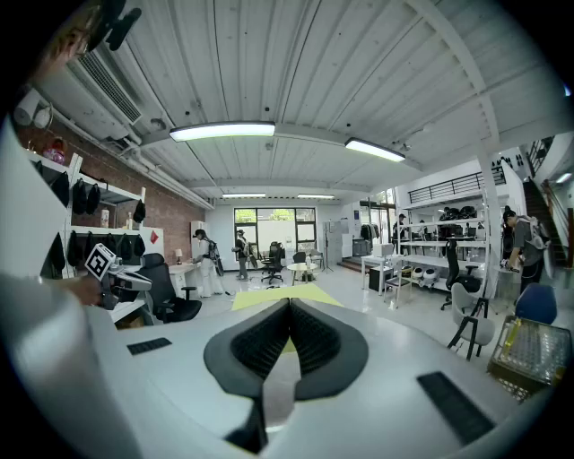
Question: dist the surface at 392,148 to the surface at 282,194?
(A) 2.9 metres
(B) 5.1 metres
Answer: B

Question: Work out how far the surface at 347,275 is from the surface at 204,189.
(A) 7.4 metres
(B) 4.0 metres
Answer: A

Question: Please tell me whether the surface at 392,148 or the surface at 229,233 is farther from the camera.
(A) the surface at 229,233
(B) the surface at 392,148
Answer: A

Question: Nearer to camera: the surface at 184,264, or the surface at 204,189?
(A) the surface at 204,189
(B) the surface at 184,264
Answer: B

